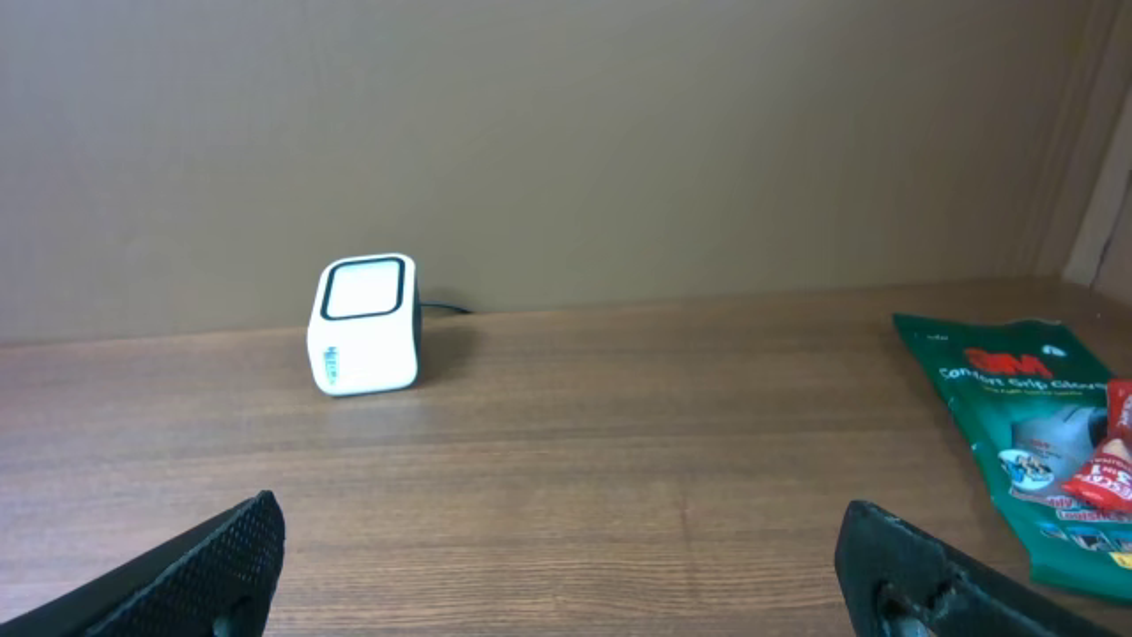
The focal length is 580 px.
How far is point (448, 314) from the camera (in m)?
0.649
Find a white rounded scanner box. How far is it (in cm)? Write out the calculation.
Pixel: (363, 330)
Edges: (310, 324), (420, 324)
Span in pixels = 420 - 310 = 110 px
True span ≈ 9.3 cm
Depth = focal length · true span / span in pixels = 580 · 9.3 / 110 = 49.0 cm
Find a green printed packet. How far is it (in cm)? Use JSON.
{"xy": [1016, 374], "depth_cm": 44.1}
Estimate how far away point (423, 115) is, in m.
0.555
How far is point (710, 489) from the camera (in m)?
0.370
